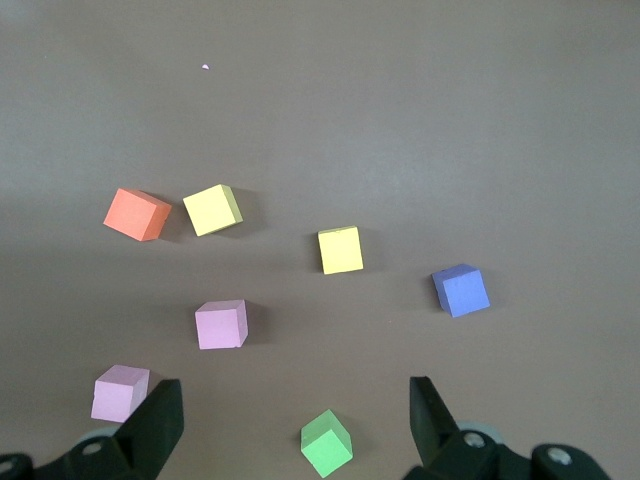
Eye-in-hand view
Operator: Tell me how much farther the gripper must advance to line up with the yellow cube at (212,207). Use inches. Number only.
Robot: 16.1
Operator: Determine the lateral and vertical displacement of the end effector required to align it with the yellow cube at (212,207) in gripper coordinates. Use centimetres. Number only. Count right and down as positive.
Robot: -14.5, -6.3
